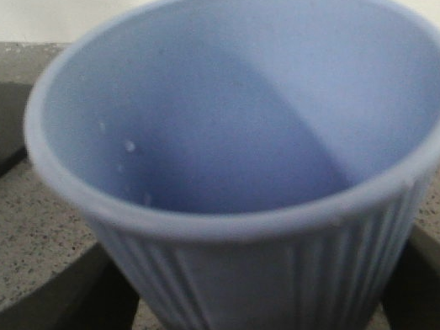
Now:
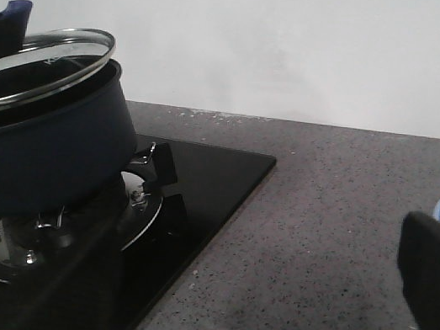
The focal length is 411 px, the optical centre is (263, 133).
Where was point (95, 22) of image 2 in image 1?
out of view
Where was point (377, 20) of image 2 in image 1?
out of view
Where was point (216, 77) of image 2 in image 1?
out of view
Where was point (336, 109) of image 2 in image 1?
hidden
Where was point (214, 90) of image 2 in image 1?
[41, 13]
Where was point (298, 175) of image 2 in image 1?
hidden
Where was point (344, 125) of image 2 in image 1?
hidden
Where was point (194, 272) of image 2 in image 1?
out of view
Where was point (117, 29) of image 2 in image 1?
out of view
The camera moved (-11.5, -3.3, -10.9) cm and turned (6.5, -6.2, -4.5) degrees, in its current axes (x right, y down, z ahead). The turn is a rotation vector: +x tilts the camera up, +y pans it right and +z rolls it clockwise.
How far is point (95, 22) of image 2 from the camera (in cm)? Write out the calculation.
Same point in image 1: out of view, so can't triangulate
Depth by eye ≈ 67.0 cm
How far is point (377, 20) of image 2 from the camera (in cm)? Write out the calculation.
Same point in image 1: out of view, so can't triangulate
Depth by eye ≈ 45.8 cm
